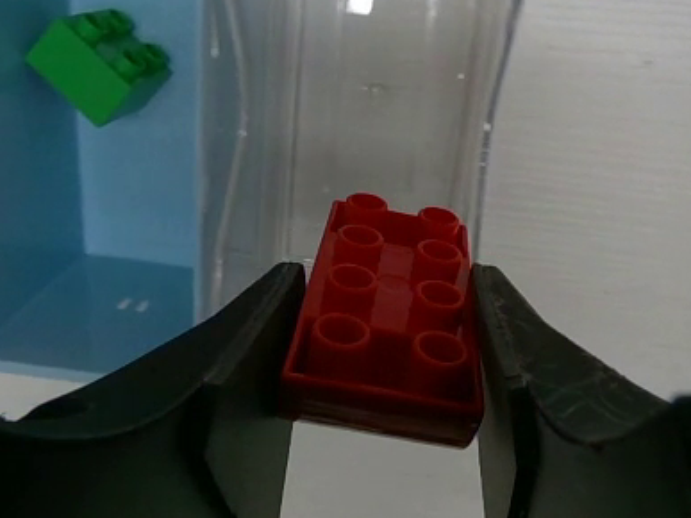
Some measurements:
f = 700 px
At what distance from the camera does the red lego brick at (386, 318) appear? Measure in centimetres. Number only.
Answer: 13
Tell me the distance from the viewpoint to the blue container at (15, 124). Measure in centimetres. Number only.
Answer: 23
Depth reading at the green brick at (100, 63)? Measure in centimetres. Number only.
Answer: 23
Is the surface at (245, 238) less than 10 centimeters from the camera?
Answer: No.
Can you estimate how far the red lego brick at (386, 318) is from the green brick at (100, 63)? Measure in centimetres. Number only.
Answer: 15
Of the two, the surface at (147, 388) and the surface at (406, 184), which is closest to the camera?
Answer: surface at (147, 388)
